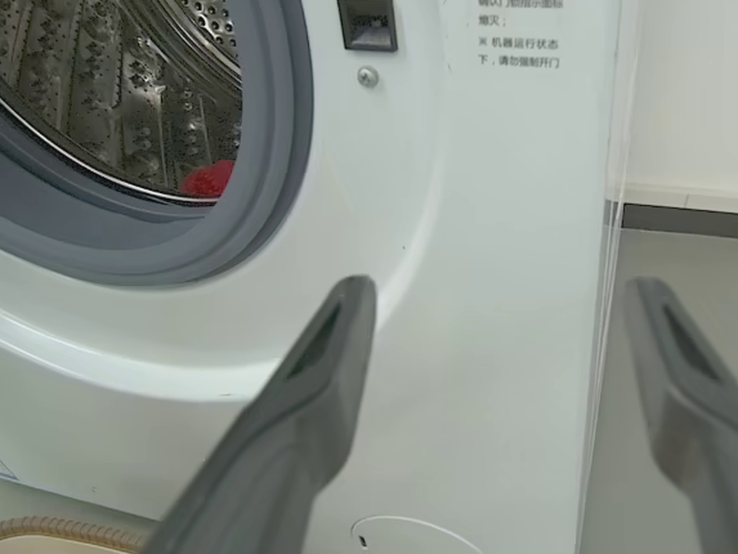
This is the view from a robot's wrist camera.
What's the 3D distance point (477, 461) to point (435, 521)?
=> ~8.9 cm.
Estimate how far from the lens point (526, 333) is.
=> ~30.5 cm.
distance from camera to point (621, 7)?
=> ~20.0 cm.
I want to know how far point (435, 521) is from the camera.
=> ~45.4 cm.
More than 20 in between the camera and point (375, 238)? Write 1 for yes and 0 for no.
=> 0
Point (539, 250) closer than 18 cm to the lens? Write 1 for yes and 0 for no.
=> 0
